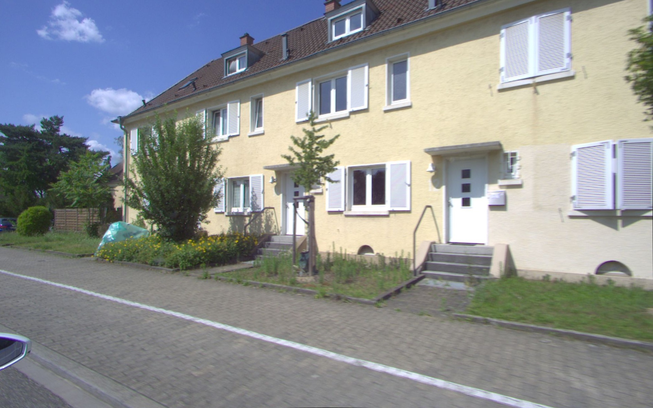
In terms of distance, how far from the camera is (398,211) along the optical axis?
30.7ft

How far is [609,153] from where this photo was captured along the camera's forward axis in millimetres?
6634

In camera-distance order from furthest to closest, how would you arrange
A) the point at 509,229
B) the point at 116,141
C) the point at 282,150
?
1. the point at 116,141
2. the point at 282,150
3. the point at 509,229

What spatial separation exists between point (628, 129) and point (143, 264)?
1190 cm

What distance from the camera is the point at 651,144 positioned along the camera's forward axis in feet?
21.0

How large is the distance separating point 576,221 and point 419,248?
11.2 ft

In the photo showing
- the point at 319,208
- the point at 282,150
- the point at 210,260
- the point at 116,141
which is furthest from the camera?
the point at 116,141

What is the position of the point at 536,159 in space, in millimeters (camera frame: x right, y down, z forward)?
(4748, -1098, 7546)

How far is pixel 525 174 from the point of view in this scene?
767 centimetres

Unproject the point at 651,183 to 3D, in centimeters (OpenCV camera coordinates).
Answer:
(625, -49, 643)

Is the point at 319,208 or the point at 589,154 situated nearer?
the point at 589,154

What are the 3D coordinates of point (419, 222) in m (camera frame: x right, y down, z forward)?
(2.26, 0.28, 8.11)

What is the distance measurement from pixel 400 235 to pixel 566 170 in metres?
4.06

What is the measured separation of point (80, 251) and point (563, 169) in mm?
14925

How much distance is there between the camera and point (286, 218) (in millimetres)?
11887

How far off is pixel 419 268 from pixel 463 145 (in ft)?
10.6

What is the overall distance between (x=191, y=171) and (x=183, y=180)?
876mm

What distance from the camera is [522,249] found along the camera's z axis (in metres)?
7.67

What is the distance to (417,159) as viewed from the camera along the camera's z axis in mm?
9077

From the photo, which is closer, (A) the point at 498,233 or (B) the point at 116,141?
(A) the point at 498,233

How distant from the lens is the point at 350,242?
10200mm

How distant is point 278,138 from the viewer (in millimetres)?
11931

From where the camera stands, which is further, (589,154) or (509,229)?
(509,229)
